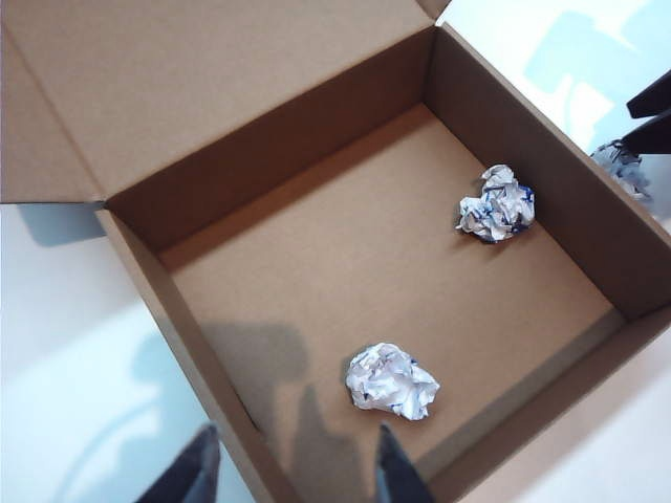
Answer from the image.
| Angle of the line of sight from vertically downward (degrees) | 22 |
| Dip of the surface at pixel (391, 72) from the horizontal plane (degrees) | 85 |
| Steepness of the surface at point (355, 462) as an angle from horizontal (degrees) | 1 |
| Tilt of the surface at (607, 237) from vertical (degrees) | 1 |
